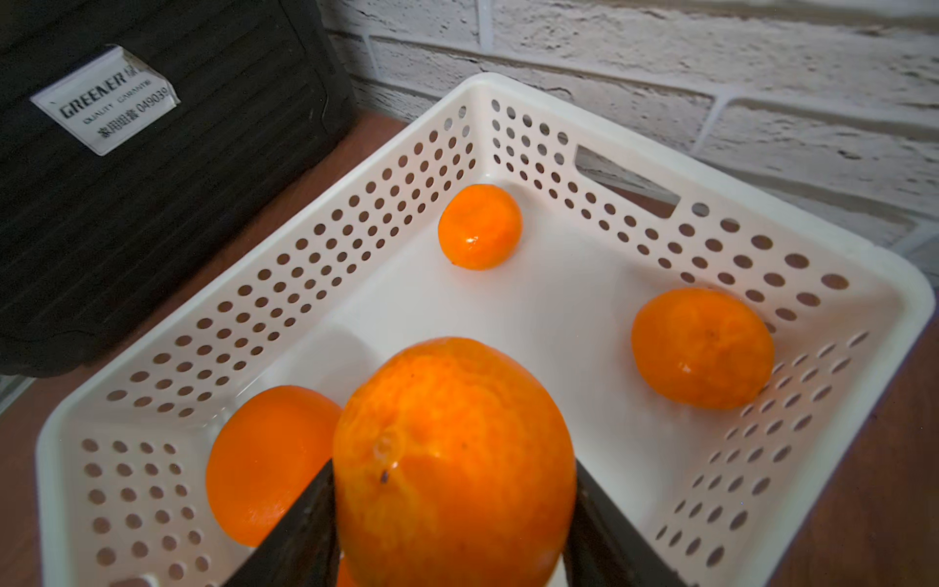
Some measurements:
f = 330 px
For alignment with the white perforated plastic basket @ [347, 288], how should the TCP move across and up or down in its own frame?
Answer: left: 8.5 cm / down: 2.8 cm
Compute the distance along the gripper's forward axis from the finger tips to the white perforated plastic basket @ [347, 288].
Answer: around 16.8 cm
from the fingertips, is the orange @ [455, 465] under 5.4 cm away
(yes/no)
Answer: yes
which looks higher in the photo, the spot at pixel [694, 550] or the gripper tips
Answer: the gripper tips
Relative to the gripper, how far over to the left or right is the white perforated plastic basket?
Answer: left: 8.5 cm
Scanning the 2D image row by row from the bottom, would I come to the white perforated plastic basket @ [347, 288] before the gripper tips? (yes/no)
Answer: no
